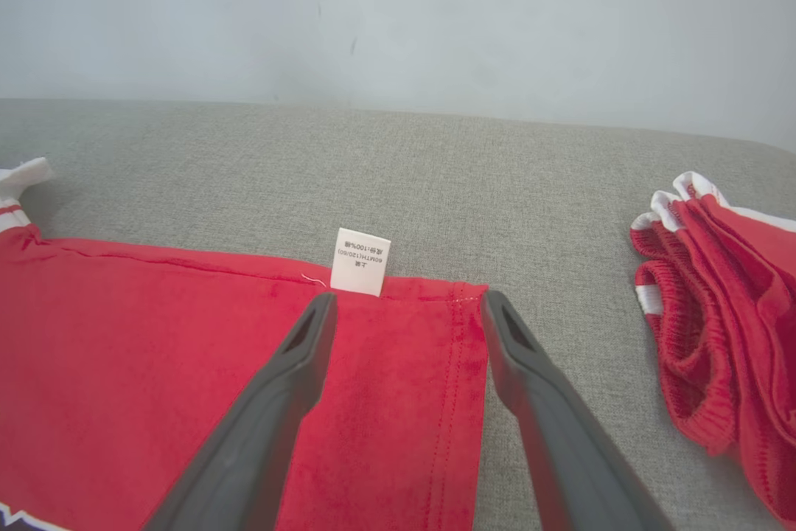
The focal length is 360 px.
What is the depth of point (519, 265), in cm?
20.8
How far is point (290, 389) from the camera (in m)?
0.08
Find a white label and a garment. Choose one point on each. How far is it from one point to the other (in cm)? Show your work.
White label: pixel (361, 263), depth ~ 17.6 cm
Garment: pixel (134, 332), depth ~ 17.6 cm
Gap across the image ~ 11.8 cm
Depth gap = 17.6 - 17.6 = 0.0 cm
Distance = sqrt(gap across the image**2 + depth gap**2) = sqrt(11.8**2 + 0.0**2) = 11.8 cm
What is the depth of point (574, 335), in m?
0.18
